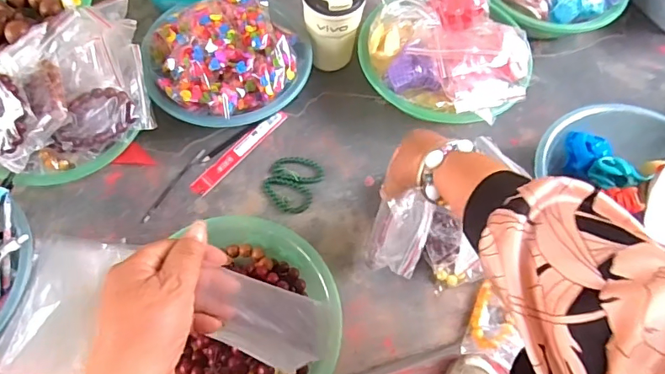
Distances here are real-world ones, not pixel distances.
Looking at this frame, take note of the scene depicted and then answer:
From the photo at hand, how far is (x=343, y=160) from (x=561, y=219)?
379 millimetres

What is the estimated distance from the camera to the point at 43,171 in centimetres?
57.3

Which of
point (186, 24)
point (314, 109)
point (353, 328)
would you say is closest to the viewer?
point (353, 328)

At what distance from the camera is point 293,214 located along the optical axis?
0.635 m

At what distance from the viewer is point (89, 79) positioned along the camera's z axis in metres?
0.577

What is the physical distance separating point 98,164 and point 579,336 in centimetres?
56.0

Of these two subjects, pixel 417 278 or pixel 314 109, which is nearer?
pixel 417 278

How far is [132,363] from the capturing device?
25.6 cm

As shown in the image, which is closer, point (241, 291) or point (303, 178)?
point (241, 291)

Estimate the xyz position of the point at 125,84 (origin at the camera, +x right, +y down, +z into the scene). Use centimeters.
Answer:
(-27.7, -13.6, 60.3)

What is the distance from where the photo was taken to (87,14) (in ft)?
2.019

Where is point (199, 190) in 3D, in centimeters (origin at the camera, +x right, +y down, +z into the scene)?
(-18.7, 0.5, 64.3)

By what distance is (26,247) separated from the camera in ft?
1.717

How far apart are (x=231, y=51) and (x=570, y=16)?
1.667 ft

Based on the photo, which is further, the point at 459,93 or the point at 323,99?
the point at 323,99

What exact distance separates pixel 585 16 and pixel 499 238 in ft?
1.855

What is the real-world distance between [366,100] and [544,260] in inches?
17.12

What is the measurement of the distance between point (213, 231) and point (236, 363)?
16.8 cm

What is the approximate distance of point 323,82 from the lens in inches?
28.04

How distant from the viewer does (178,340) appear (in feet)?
0.908

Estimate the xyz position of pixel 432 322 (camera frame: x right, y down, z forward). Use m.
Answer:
(0.121, 0.166, 0.592)

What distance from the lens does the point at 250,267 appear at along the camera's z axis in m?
0.535

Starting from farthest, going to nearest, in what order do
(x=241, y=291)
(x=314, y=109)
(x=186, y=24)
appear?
(x=314, y=109), (x=186, y=24), (x=241, y=291)
